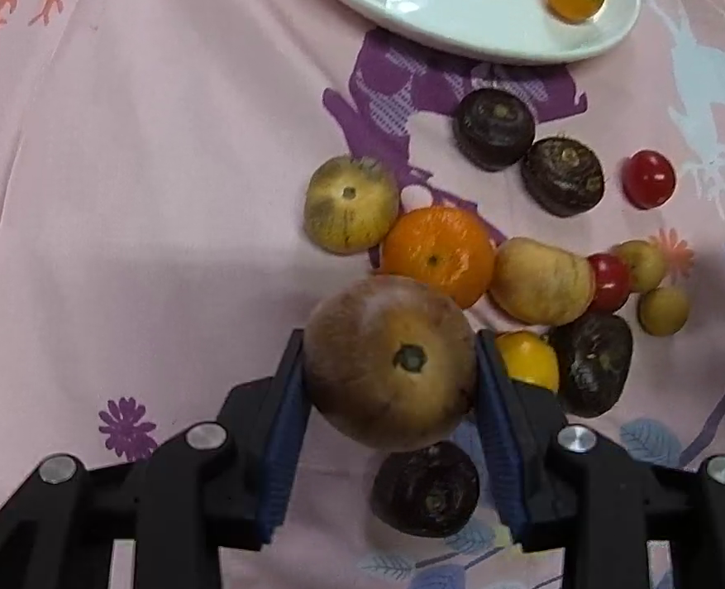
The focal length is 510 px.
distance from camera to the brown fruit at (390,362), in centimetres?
10.1
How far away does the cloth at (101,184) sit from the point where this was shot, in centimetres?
20.7
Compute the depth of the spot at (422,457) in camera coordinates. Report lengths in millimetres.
188
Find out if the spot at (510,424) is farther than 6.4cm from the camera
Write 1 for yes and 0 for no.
1
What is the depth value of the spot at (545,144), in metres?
0.234
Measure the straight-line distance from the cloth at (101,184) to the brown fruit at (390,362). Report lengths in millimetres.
176
